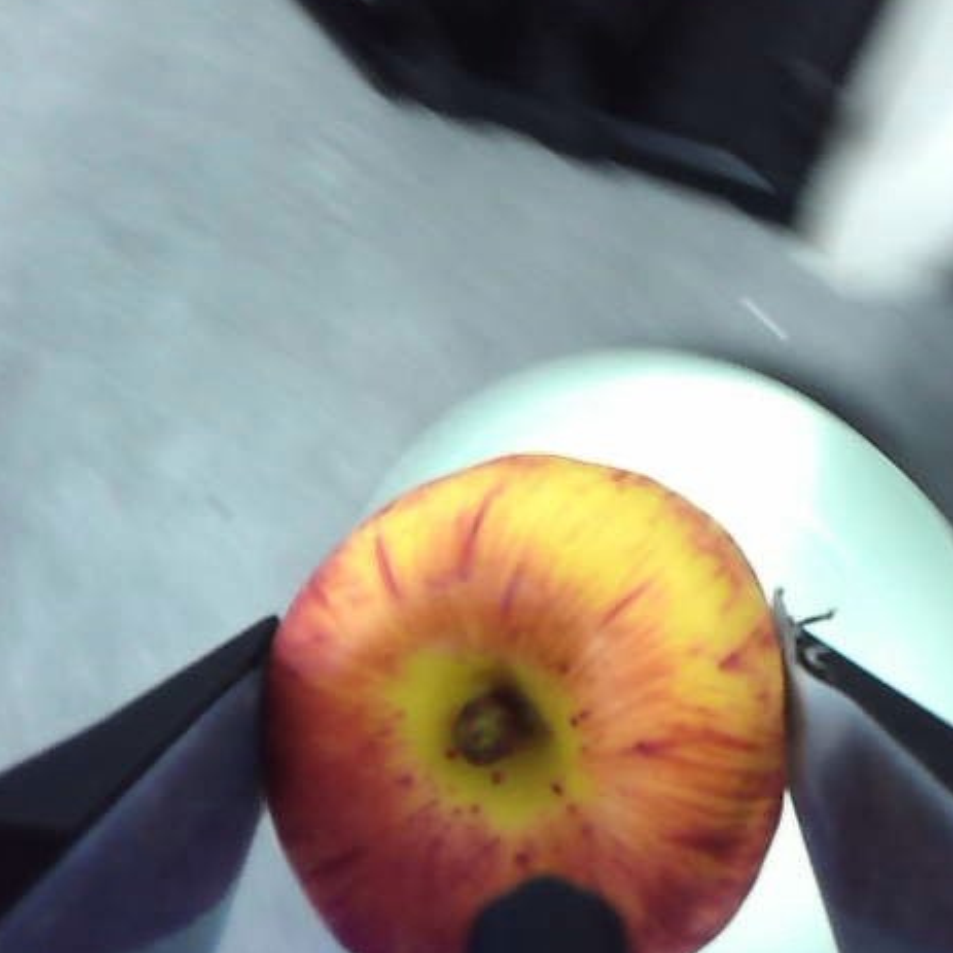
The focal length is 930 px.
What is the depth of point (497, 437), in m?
0.31
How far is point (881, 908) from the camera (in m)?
0.10
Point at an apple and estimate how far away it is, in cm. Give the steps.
Location: (523, 688)
Edges: (268, 708), (783, 708)
Span in pixels = 783 - 268 = 515 px
Real span ≈ 6.2 cm
Depth = focal length × real span / span in pixels = 930 × 6.2 / 515 = 11.2 cm
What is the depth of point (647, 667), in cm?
10.4
